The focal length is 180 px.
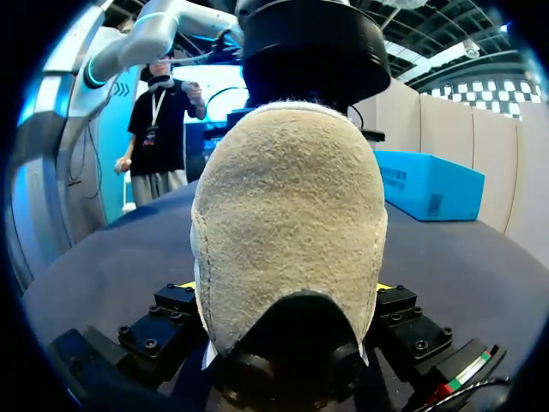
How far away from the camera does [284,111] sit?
0.167ft

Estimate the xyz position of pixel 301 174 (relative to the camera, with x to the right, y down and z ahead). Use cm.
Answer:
(0.4, -1.1, 5.2)

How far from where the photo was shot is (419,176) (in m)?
0.31

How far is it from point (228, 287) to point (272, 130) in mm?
51

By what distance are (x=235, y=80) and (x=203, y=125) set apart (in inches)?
23.23

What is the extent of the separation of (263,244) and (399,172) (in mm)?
454

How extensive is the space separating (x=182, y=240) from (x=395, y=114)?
2.09 meters

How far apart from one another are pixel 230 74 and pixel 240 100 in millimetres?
329

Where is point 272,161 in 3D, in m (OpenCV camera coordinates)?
(-0.004, -0.015, 0.052)

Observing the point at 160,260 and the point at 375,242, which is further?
the point at 160,260

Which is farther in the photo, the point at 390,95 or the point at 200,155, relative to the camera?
the point at 200,155

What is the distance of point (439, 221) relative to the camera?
30.5cm

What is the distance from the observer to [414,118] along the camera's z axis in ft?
5.02

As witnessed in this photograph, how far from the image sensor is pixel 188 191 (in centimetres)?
47.8

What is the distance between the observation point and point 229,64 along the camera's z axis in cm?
131.1

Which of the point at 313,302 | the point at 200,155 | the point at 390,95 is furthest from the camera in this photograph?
the point at 200,155

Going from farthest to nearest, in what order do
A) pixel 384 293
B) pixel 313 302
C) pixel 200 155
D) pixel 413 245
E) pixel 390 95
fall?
pixel 200 155 > pixel 390 95 > pixel 413 245 > pixel 384 293 > pixel 313 302

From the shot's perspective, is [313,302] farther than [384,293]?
No

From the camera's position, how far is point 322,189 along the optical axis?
5.3 cm

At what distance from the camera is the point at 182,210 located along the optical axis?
0.32 metres

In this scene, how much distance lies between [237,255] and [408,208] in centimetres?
42.0

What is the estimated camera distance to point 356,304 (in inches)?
2.12

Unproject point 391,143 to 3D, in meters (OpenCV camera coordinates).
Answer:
(1.094, -0.704, 1.561)
